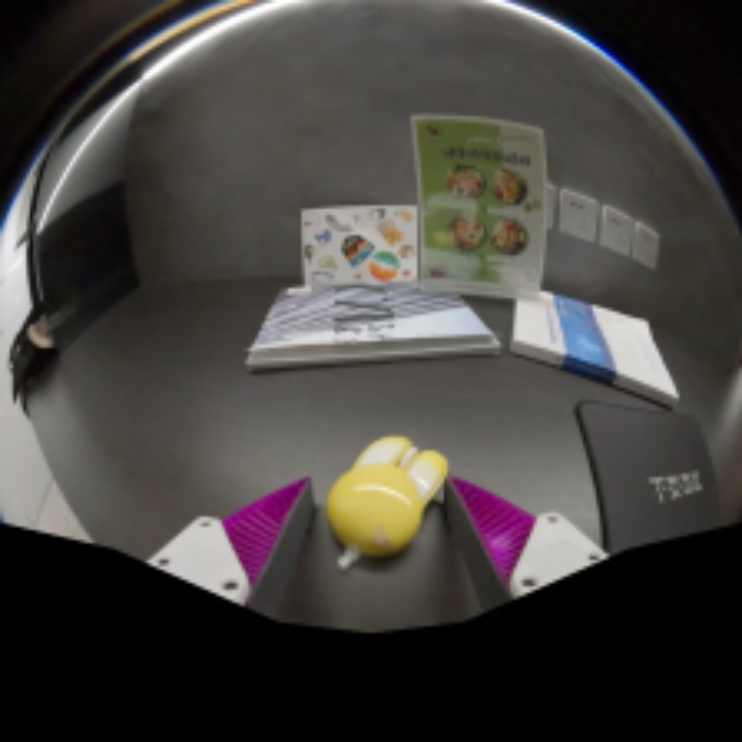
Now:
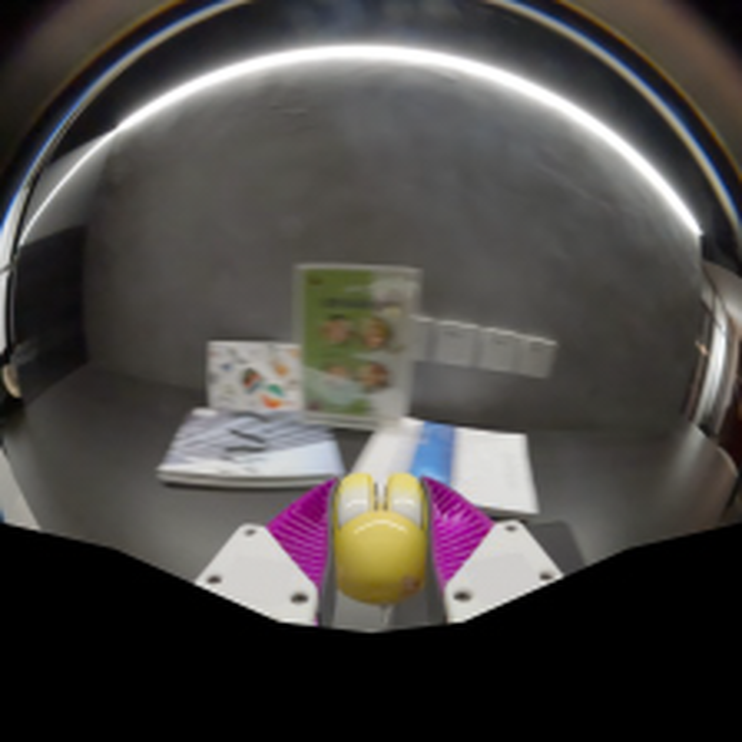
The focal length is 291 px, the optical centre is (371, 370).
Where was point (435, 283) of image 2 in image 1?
[552, 152]
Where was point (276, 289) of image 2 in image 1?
[380, 151]
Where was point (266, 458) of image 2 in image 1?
[394, 325]
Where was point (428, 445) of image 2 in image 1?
[573, 318]
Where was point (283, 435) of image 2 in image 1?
[406, 303]
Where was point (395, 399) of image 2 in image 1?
[534, 264]
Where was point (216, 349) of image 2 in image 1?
[311, 218]
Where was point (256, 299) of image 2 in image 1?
[356, 163]
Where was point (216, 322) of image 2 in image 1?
[307, 195]
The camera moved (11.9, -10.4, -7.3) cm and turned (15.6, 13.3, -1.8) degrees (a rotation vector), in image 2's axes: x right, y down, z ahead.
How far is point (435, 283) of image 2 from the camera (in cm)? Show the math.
Match in image 1: (552, 152)
Lens distortion: too large to triangulate
Depth ≈ 56.0 cm
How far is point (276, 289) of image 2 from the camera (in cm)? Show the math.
Match in image 1: (380, 151)
Lens distortion: too large to triangulate
Depth ≈ 57.4 cm
